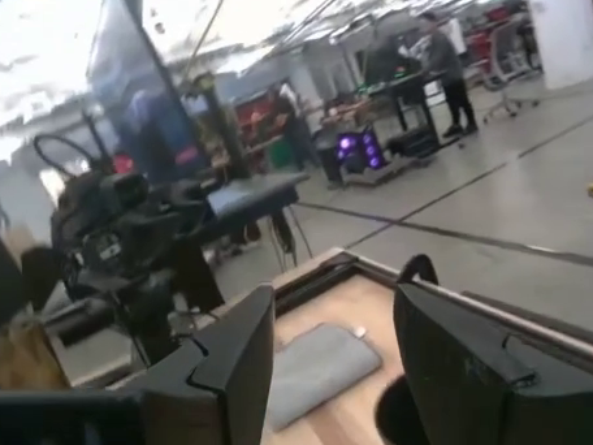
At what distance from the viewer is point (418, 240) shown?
300.6 centimetres

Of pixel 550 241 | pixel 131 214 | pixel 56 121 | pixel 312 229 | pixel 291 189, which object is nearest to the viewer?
pixel 131 214

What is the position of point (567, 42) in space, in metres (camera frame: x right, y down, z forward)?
(3.031, -2.014, 4.717)

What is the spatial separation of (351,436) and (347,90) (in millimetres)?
5181

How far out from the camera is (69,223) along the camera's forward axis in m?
0.573

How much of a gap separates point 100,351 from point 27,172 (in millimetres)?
4771

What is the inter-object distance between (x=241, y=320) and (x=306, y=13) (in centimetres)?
549.1

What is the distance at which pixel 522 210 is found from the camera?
281.2 centimetres

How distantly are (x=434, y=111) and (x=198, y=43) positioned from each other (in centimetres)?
290.6

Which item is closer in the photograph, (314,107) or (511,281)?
(511,281)

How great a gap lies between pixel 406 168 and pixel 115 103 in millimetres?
3994

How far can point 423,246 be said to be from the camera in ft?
9.461

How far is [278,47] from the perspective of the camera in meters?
5.061

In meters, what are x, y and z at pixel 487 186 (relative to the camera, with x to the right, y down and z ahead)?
(1.532, -0.287, 3.400)

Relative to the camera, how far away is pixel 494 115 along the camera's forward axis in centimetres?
526.5

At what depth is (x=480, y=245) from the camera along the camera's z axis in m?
2.585

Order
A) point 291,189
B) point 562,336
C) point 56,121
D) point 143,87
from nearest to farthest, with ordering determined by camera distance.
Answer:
point 562,336
point 143,87
point 291,189
point 56,121

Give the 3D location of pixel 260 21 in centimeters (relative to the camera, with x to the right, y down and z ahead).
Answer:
(-41.8, -233.8, 491.8)

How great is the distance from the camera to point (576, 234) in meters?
2.286

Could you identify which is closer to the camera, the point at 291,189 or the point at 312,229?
the point at 291,189

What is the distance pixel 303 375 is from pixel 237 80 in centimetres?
497.2

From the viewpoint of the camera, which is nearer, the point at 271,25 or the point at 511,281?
the point at 511,281

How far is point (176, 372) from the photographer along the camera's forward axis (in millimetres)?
63
